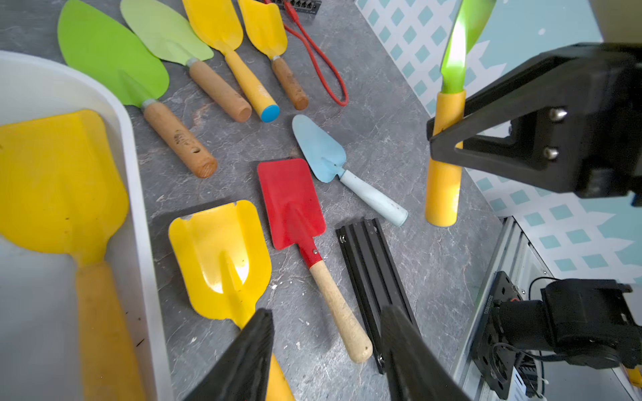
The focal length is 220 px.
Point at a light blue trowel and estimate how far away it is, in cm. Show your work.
Position in the image: (324, 152)
Opposite edges: (292, 125), (387, 219)
Apparent size = sqrt((387 - 292)^2 + (219 - 125)^2) = 134 px
Actual size: about 17.3 cm
Distance = focal length * actual size / apparent size = 220 * 17.3 / 134 = 28.4 cm
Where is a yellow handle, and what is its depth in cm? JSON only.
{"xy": [108, 358], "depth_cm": 13.3}
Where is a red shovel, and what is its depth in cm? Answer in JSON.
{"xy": [295, 216], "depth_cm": 25.1}
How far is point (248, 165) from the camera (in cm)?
25.5
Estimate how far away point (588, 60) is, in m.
0.111
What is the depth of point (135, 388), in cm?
13.4
